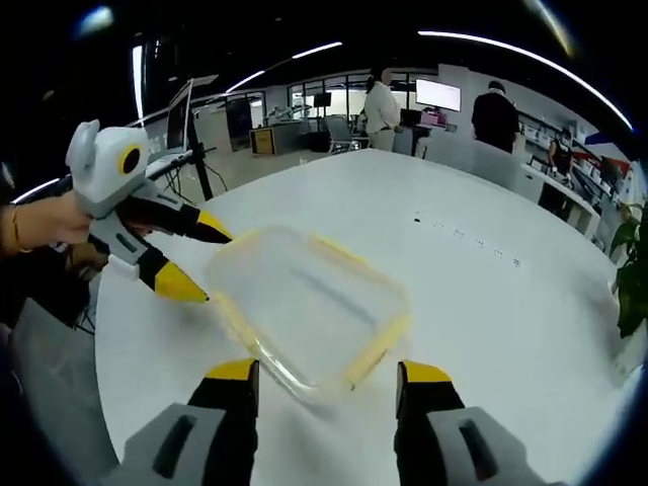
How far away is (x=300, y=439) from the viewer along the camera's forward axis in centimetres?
12.2

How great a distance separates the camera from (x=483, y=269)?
25.9 centimetres

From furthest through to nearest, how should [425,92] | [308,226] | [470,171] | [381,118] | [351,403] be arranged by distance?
[425,92] → [381,118] → [470,171] → [308,226] → [351,403]

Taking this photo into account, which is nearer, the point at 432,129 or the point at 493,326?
the point at 493,326

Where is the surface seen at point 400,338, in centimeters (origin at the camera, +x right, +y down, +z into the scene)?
(7.5, 7.8, 19.3)

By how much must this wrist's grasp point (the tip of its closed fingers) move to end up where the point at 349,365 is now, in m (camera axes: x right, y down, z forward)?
(0.011, 0.039, 0.047)

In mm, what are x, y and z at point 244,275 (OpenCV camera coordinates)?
(-109, 22, 275)

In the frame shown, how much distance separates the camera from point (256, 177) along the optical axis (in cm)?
284.4

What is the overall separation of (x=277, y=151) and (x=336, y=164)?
3905 millimetres

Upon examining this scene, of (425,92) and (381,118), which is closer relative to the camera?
(381,118)

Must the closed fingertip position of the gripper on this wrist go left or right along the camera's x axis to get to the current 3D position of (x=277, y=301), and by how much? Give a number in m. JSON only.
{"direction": "left", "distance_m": 0.066}

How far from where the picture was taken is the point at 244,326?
0.694 ft

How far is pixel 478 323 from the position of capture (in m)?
0.192

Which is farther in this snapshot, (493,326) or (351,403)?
(493,326)

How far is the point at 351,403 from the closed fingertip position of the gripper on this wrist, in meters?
0.067

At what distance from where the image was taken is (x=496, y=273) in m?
0.249

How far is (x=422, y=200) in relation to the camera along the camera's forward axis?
1.468 feet

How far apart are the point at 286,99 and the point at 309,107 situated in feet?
5.657

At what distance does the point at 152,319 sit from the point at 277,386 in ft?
0.665

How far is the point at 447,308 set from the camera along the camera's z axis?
0.215 meters

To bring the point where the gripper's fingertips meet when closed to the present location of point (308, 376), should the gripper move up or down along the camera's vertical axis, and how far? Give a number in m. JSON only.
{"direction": "down", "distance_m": 0.048}

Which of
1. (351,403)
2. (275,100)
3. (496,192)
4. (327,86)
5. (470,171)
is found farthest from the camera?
(275,100)

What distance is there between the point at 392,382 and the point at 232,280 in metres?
0.228

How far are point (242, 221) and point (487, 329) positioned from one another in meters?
0.443

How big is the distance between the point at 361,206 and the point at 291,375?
349mm

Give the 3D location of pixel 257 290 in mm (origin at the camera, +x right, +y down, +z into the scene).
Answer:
(-83, 37, 254)

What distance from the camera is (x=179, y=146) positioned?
0.479 metres
